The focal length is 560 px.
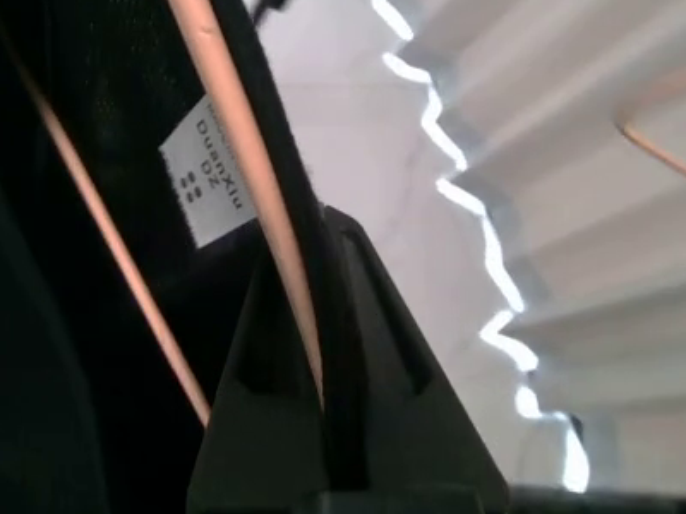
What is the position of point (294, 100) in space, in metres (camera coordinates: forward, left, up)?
(1.361, 0.122, 0.388)

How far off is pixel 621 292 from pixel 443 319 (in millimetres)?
370

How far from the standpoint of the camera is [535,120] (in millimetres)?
1333

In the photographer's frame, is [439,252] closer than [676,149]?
No

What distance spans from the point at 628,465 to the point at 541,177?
2.190 ft

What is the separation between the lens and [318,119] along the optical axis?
137.4 centimetres

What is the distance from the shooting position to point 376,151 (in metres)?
1.439

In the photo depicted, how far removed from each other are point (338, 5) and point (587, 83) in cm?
69.3

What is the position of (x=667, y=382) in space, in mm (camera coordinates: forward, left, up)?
(1176, -624, -243)

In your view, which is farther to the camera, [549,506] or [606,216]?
[606,216]

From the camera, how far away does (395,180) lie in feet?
4.723

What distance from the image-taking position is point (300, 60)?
1.407m

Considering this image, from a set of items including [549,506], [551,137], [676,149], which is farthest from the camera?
[551,137]

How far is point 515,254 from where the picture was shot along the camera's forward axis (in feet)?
4.844

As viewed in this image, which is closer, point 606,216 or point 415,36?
point 606,216

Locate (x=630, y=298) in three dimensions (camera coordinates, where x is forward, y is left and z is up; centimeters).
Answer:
(120.6, -57.2, -8.3)

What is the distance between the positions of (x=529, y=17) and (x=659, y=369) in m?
0.787

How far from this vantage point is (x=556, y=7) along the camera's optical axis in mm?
1221

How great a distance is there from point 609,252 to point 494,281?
0.300 m

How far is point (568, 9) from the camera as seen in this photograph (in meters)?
1.199

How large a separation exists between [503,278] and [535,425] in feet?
1.186

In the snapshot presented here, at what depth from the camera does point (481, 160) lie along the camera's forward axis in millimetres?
1490

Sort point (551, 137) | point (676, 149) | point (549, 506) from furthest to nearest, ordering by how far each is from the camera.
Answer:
point (551, 137) > point (676, 149) > point (549, 506)
